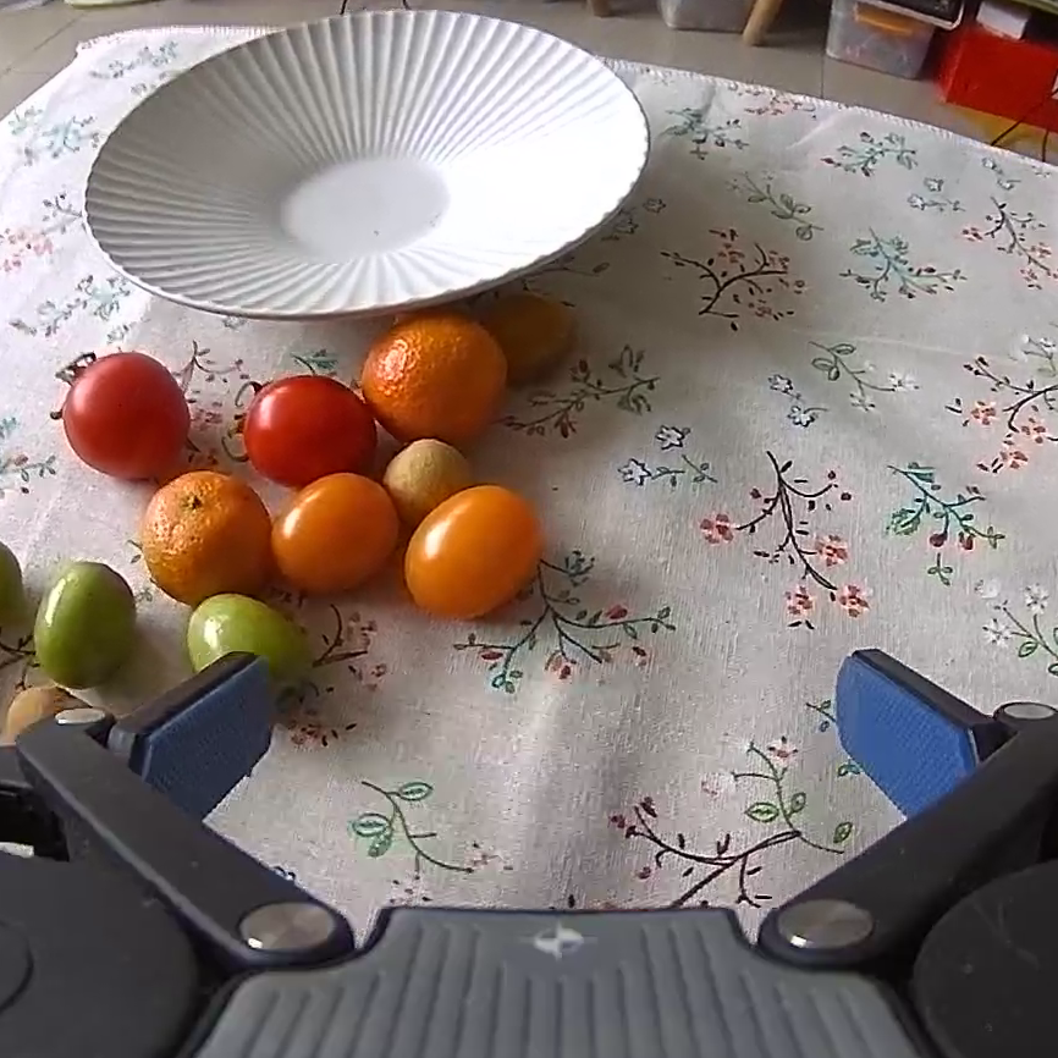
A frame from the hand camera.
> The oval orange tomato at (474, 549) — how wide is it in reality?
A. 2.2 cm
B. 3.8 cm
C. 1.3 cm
B.
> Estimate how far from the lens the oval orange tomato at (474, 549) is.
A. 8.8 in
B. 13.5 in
A.
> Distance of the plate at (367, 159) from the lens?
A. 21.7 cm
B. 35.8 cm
B.
